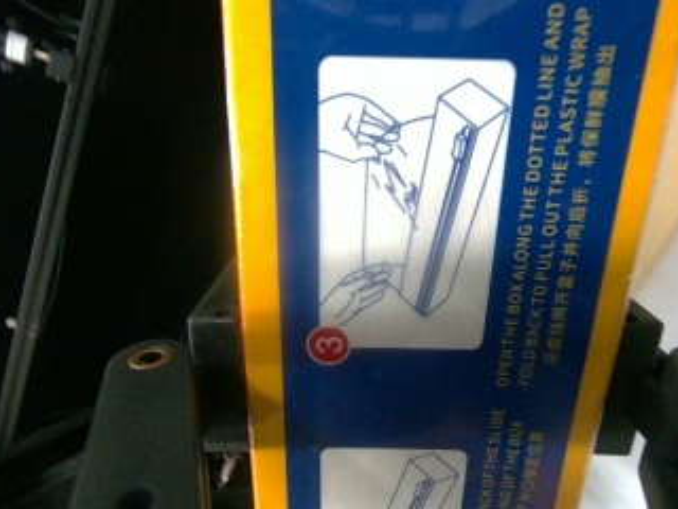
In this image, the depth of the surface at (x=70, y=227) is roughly 85.8 centimetres.
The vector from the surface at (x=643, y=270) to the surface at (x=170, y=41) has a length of 82.4 centimetres.
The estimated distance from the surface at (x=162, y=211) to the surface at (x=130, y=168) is 10.4 centimetres.
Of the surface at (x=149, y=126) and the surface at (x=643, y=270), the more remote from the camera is the surface at (x=149, y=126).
